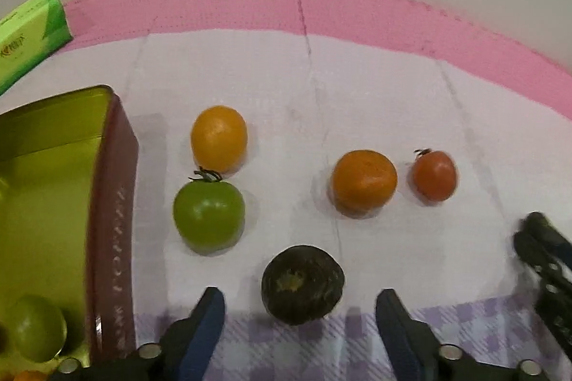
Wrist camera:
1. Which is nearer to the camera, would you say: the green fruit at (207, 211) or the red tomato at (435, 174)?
Pretty sure it's the green fruit.
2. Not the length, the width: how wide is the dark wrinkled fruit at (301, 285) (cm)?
3.9 cm wide.
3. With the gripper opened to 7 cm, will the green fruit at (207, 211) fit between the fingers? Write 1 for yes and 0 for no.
1
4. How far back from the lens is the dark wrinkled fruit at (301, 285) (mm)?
Depth: 132 mm.
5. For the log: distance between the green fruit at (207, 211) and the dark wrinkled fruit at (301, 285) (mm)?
I'd say 55 mm.
